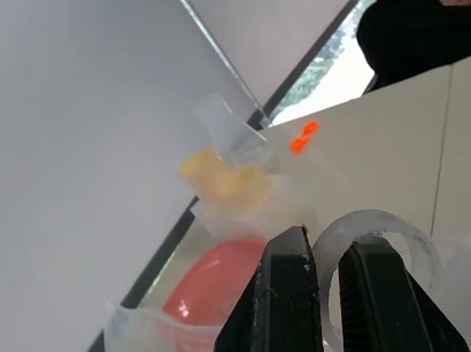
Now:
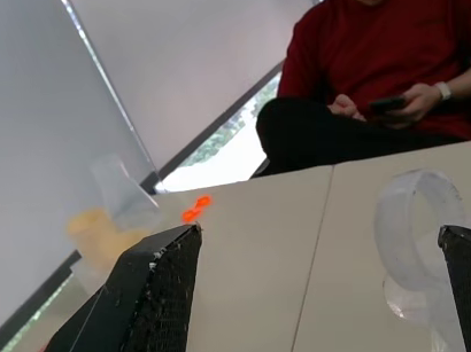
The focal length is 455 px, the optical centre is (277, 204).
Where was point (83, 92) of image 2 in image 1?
[177, 38]
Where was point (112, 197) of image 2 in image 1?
[219, 137]
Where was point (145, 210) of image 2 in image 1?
[254, 146]
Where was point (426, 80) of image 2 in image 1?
out of view
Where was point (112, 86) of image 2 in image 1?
[204, 27]
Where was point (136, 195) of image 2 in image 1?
[244, 134]
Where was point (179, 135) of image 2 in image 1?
[279, 67]
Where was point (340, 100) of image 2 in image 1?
out of view
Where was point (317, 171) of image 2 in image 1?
[434, 74]
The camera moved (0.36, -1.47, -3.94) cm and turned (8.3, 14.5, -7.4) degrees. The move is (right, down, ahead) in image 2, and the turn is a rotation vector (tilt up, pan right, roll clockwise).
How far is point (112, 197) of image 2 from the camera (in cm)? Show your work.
Same point in image 1: (219, 137)
Lens distortion: small
With the camera's turn undone = (219, 137) rotated by (-8.3, -14.5, 7.4) degrees = (103, 186)
Parallax in y = 186 − 197 = -11 px
Pixels from centre = 186 − 204 = -18 px
Depth = (focal length × move down − pixels from centre × move ahead) ÷ parallax = (455 × (-1.47) − (-18) × (-3.94)) ÷ (-11) = (-668.85 − 70.92) ÷ (-11) = -739.77 ÷ (-11) = 67.3 cm
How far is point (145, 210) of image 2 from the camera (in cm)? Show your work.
Same point in image 1: (254, 146)
Lens distortion: small
With the camera's turn undone = (254, 146) rotated by (-8.3, -14.5, 7.4) degrees = (139, 201)
Parallax in y = 201 − 210 = -9 px, too small to triangulate
Depth ≈ 69.8 cm
